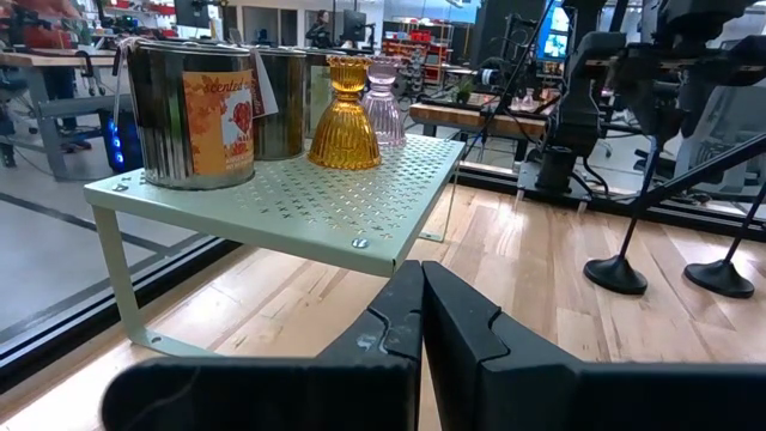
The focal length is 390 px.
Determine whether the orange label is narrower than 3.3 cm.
No.

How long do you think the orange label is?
6.6 cm.

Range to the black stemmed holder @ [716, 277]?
47.6 cm.

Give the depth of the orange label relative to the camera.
24.7 cm.

